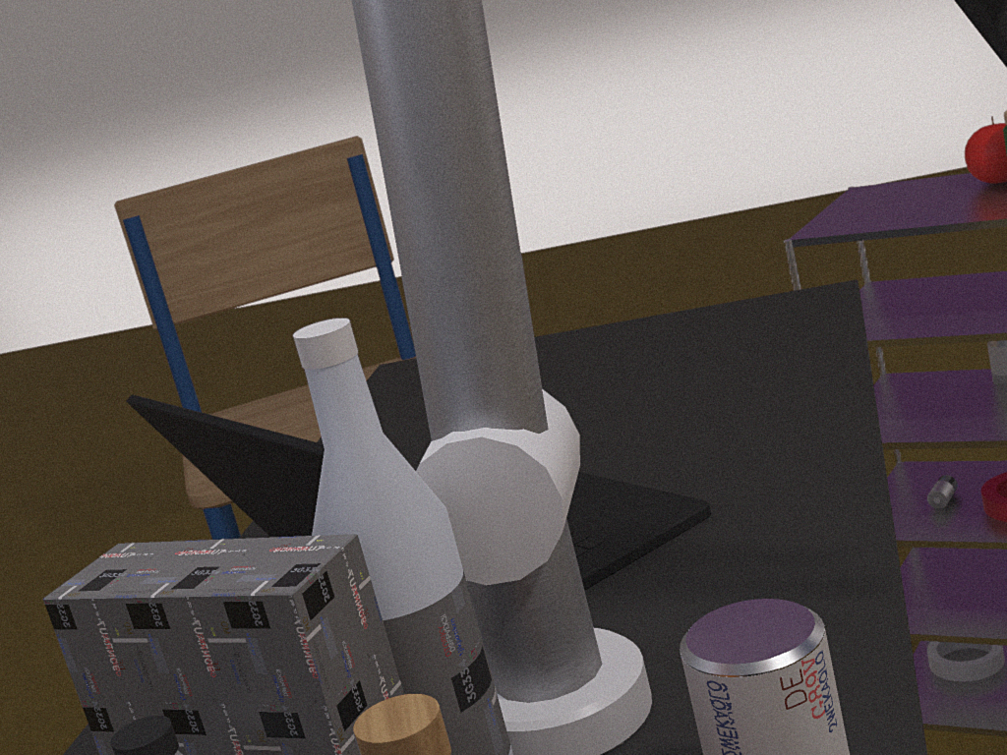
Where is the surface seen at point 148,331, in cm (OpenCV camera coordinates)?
(-135.2, -17.4, 561.0)

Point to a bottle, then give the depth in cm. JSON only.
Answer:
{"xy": [399, 546], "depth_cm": 76.1}

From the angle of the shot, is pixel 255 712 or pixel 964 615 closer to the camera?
pixel 255 712

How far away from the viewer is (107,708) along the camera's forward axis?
2.548 feet

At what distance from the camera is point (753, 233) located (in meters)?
4.791

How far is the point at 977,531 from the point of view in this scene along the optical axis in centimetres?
184.0

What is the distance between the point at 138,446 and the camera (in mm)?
4139

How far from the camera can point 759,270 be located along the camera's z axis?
433.7 centimetres

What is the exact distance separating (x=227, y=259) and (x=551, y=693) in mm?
1694

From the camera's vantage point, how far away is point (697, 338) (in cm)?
162.2

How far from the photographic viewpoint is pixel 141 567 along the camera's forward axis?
77.4 cm

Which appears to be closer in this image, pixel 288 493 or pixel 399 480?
pixel 399 480

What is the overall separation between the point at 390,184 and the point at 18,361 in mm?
5183

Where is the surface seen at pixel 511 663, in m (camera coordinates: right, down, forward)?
(0.005, 0.171, 0.881)

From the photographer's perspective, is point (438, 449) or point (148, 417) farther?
point (148, 417)

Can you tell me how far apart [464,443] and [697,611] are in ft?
0.925

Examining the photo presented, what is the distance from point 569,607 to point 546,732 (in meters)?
0.074

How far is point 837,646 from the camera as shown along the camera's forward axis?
0.931 meters
